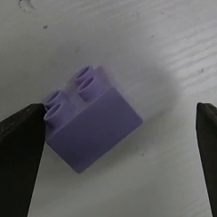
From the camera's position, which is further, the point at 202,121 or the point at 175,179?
the point at 175,179

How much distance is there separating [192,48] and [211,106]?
1.29 inches

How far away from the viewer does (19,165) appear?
0.398 ft

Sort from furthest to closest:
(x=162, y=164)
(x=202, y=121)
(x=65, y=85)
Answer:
(x=162, y=164) → (x=65, y=85) → (x=202, y=121)

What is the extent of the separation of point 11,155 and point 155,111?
0.073 meters

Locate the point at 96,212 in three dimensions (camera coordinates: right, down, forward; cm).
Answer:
(-0.6, 5.0, 17.7)

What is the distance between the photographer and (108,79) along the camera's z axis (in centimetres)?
15.0

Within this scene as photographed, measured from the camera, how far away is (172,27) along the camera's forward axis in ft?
0.491

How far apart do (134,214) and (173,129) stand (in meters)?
0.049

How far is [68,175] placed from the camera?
167 mm

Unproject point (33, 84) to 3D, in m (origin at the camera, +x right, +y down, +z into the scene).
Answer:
(-0.032, -0.011, 0.149)

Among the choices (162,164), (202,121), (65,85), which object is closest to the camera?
(202,121)

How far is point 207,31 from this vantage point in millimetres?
153

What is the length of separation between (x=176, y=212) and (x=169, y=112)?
0.056m

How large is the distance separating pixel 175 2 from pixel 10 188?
98 millimetres

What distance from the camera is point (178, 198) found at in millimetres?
182

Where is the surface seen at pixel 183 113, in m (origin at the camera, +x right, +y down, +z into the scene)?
(0.036, 0.002, 0.166)

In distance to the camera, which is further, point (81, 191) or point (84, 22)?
point (81, 191)

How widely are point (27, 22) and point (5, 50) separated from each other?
14 mm

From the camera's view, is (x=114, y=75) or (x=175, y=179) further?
(x=175, y=179)

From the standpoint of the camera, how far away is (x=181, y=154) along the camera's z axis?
173 mm

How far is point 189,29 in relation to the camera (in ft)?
0.497

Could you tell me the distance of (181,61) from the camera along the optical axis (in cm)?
15.6
